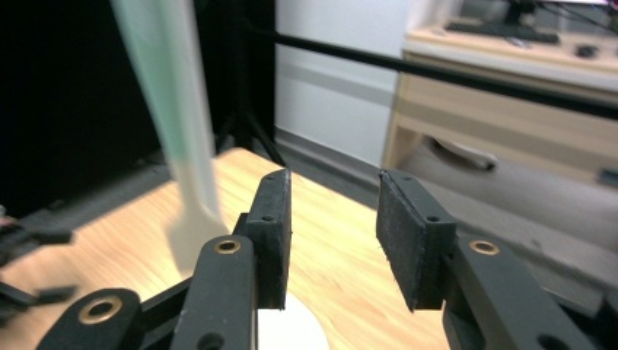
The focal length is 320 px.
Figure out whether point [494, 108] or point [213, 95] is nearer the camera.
Point [494, 108]

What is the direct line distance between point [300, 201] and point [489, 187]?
Around 1.51 m

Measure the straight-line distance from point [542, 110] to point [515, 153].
Around 0.20 m

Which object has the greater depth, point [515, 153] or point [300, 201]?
Point [515, 153]

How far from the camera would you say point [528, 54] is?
Around 1.15 m

